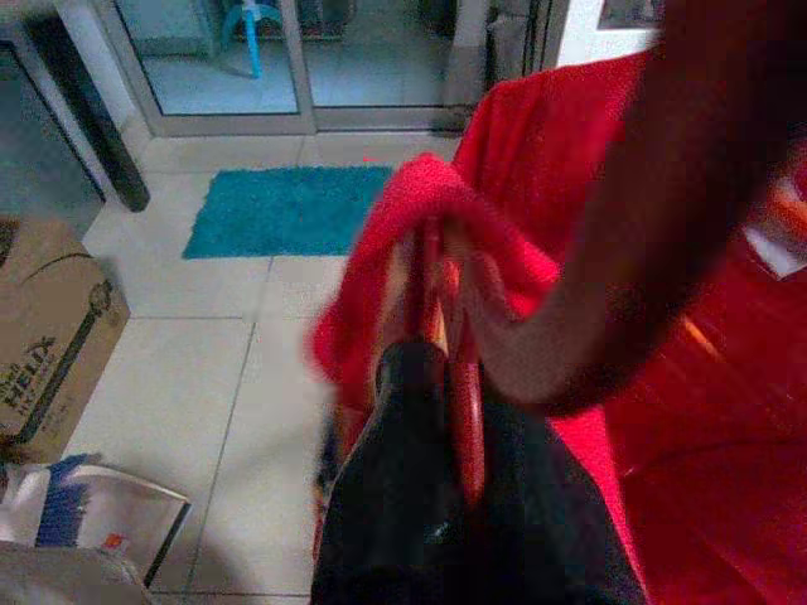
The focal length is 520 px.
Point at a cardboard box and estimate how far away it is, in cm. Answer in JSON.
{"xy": [44, 329], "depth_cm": 82.2}
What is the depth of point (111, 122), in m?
1.100
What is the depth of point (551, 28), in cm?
90.0
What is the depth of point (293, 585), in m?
0.760
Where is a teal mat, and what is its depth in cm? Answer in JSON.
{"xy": [284, 209], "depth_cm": 121.6}
